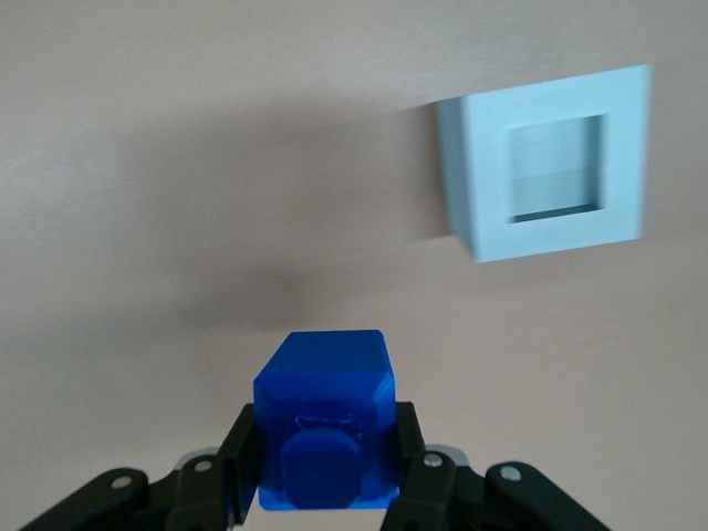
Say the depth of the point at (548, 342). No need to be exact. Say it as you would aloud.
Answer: Thirty-four centimetres
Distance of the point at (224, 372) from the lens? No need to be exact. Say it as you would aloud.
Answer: Thirty-five centimetres
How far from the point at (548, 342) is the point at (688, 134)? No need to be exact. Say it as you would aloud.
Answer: Eighteen centimetres
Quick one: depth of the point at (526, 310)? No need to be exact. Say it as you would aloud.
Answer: Thirty-three centimetres
